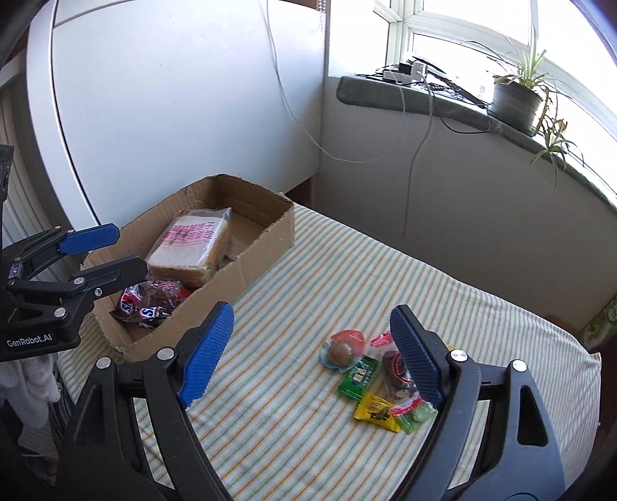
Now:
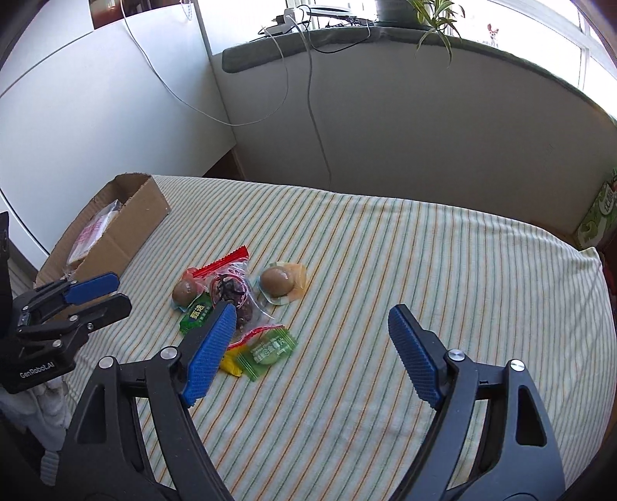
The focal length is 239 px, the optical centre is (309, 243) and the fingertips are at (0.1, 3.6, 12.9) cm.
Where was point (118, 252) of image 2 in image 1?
[240, 282]
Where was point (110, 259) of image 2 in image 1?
[231, 288]
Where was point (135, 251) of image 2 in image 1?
[253, 281]
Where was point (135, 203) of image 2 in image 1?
[275, 232]
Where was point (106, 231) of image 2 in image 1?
[235, 255]
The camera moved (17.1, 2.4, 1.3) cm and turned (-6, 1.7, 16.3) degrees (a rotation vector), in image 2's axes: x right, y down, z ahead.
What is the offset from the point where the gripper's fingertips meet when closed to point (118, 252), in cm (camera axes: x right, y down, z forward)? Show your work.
In image 1: (240, 282)
Lens distortion: too large to triangulate
Estimated depth: about 22.8 cm
Right of the camera: about -24.0 cm
Down from the camera: about 1.1 cm
Offset = (right, down, depth) - fingertips = (-24.0, 1.1, 22.8) - (0.1, 3.6, 12.9) = (-24.1, -2.5, 9.9) cm
Between the fingers? no
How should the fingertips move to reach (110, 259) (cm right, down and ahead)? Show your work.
In image 1: (231, 288)
Lens distortion: too large to triangulate
Estimated depth: about 21.6 cm
Right of the camera: about -24.4 cm
Down from the camera: about 1.9 cm
Offset = (right, down, depth) - fingertips = (-24.4, 1.9, 21.6) - (0.1, 3.6, 12.9) = (-24.5, -1.7, 8.7) cm
Between the fingers? no
